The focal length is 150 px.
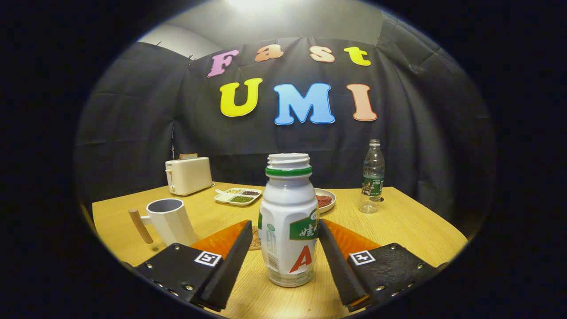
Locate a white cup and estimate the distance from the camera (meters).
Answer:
(170, 219), 0.164 meters

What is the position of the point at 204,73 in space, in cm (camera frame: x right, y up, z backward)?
(-72.9, 93.4, -87.3)

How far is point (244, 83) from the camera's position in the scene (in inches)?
32.71

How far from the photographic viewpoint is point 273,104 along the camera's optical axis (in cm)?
81.3

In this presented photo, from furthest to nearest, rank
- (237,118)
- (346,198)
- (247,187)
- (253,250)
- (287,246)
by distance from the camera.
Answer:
1. (237,118)
2. (247,187)
3. (346,198)
4. (253,250)
5. (287,246)

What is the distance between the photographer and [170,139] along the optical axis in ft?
3.199

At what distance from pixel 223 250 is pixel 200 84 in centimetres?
136.7

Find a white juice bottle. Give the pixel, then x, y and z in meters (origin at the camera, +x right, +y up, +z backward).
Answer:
(287, 221), at (0.001, -0.049, -0.102)

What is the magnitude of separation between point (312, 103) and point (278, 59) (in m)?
0.492

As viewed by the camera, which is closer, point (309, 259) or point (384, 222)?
point (309, 259)

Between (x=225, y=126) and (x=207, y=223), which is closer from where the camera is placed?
(x=207, y=223)

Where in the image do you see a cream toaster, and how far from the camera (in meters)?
[188, 176], 0.573 meters

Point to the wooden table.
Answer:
[412, 226]

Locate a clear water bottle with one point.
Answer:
(372, 177)

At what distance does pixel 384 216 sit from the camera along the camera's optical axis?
0.316 meters

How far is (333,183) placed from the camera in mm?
810

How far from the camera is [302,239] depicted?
104 millimetres

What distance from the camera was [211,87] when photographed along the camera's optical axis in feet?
2.876

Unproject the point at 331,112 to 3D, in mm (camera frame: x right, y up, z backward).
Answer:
(257, 350, -761)

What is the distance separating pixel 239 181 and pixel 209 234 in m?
0.676

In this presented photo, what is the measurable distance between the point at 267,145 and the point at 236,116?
31.9 cm

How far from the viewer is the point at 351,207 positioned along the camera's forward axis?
0.414 meters

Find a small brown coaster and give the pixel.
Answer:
[255,239]
